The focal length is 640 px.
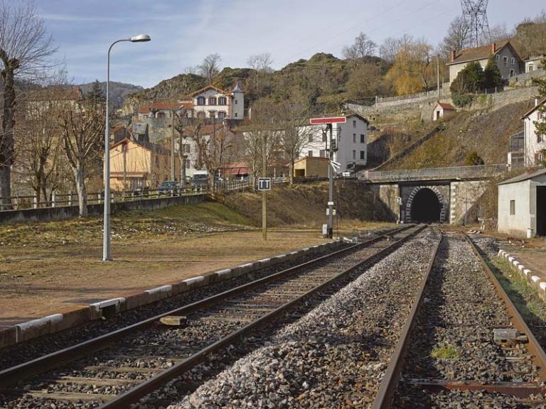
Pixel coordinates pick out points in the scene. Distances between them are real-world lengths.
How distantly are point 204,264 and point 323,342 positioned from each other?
10978 millimetres

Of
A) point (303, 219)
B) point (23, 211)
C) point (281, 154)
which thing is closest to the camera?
point (23, 211)

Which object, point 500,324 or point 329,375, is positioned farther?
point 500,324

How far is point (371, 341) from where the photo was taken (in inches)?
353

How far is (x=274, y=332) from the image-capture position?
9.74 m

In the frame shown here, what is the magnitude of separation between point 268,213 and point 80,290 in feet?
135

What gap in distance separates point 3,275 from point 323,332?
1022 cm

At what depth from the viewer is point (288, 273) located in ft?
59.2

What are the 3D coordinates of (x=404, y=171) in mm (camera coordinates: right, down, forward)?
(14904, -3736, 72688)

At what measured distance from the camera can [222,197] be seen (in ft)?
175

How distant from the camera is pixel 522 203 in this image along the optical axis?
35.7m

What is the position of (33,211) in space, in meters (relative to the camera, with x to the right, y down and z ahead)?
(-11.27, 0.32, 30.30)

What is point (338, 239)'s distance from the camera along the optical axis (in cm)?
3288

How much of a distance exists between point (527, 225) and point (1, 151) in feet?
90.6

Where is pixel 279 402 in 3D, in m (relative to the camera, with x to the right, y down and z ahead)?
(0.06, 1.88, 6.07)

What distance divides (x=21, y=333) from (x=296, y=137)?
204ft

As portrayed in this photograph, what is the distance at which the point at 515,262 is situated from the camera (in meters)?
20.0

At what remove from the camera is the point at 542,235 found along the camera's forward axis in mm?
34875

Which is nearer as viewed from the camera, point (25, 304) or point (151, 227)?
point (25, 304)

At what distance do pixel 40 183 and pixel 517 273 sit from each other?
29.7m

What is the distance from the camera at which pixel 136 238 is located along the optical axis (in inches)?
1208

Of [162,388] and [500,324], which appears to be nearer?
[162,388]

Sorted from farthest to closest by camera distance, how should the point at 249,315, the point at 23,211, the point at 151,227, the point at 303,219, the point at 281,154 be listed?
the point at 281,154
the point at 303,219
the point at 151,227
the point at 23,211
the point at 249,315
